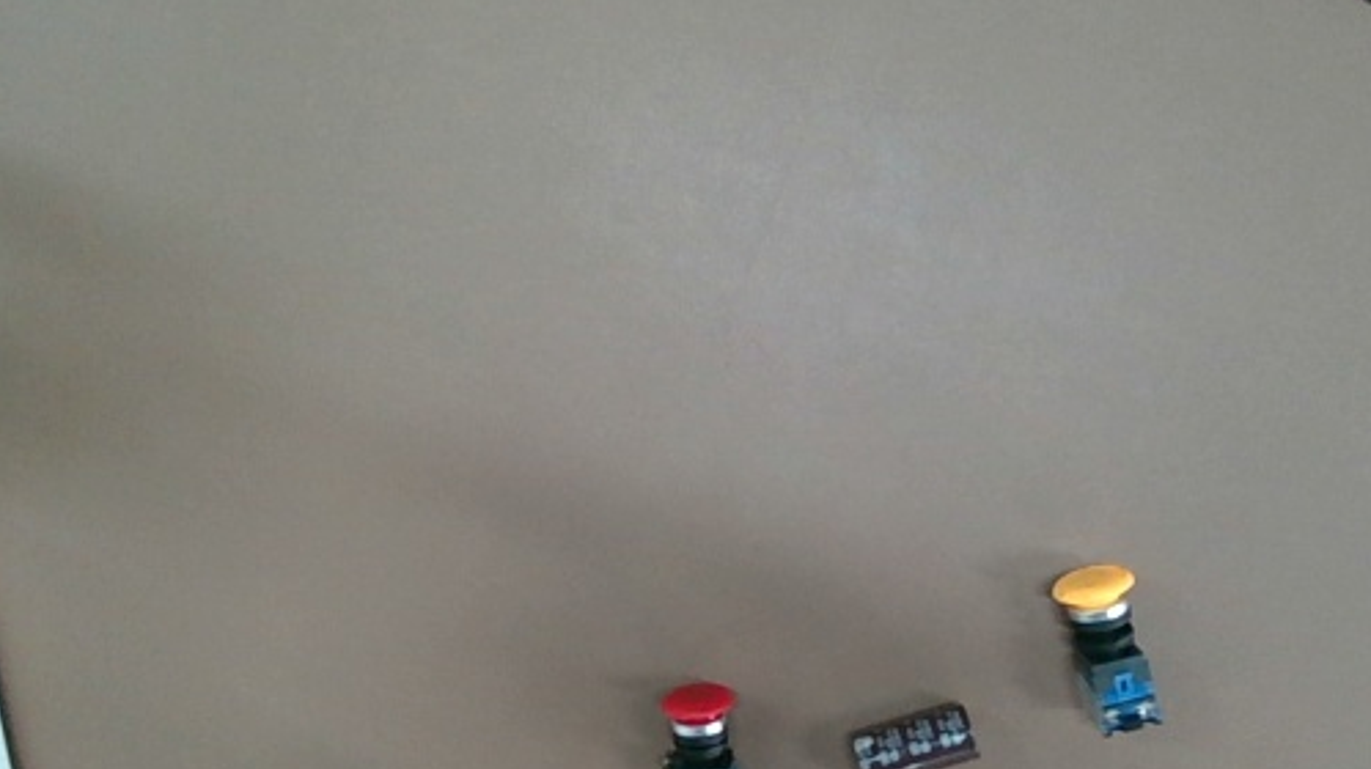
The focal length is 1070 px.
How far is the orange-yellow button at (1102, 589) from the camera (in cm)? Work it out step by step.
True span ~ 3.6 cm
Opposite edges: (1053, 589), (1130, 589)
Apparent span = 1130 - 1053 = 77 px
Distance = focal length * true span / apparent span = 1070 * 3.6 / 77 = 50.0 cm
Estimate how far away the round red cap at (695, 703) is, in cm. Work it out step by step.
True span ~ 3.7 cm
Opposite edges: (660, 703), (732, 703)
Apparent span = 732 - 660 = 72 px
Distance = focal length * true span / apparent span = 1070 * 3.7 / 72 = 55.0 cm
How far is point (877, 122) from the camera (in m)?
0.525
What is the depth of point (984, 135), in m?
0.522
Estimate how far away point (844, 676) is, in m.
0.571
